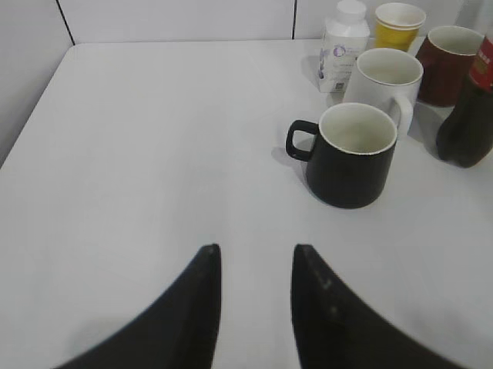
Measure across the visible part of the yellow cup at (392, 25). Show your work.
True size ≈ 5.9 cm
Edge pixels: (376, 23), (418, 29)
Size in pixels = √((418 − 376)² + (29 − 23)²) = 42 px
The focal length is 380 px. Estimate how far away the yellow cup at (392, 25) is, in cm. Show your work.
Distance = focal length × true size / size in pixels = 380 × 5.9 / 42 = 53.4 cm
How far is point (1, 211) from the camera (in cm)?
42.9
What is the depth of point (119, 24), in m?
0.65
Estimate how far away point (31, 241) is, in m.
0.40
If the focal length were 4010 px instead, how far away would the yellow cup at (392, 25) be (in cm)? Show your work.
Distance = focal length × true size / size in pixels = 4010 × 5.9 / 42 = 563.3 cm
